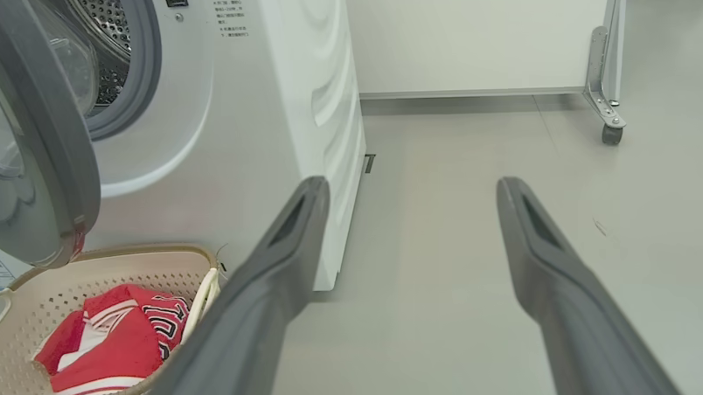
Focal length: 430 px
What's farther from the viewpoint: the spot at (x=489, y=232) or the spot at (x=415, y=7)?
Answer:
The spot at (x=415, y=7), it's more distant.
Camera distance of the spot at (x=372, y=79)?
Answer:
Roughly 1089 millimetres.
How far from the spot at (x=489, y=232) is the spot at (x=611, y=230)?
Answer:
208 millimetres
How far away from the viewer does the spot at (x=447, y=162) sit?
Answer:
Maybe 972 millimetres.
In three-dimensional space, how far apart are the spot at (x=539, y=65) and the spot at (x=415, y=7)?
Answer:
I'd say 323 millimetres.
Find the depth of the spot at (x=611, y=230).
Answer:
Approximately 700 millimetres.
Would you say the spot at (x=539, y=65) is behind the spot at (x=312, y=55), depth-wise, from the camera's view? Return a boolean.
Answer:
true
